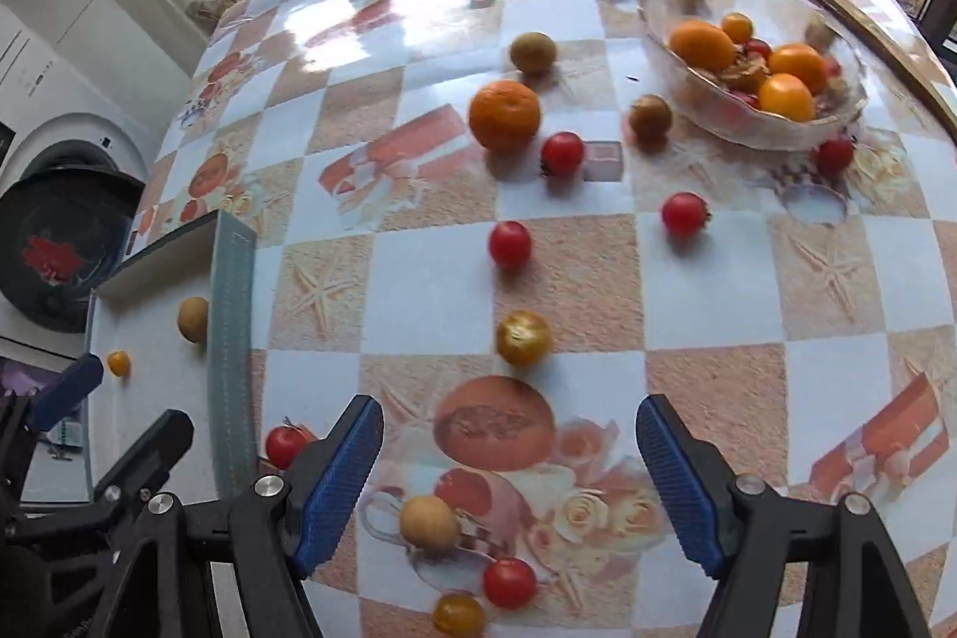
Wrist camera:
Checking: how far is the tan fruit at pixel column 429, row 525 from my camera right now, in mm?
approx. 143 mm

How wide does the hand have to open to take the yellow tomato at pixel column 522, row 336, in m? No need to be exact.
approx. 0.02 m

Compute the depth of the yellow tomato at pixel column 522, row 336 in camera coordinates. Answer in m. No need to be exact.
approx. 0.16 m

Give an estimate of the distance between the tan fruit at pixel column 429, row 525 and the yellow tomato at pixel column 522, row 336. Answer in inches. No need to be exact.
approx. 3 in

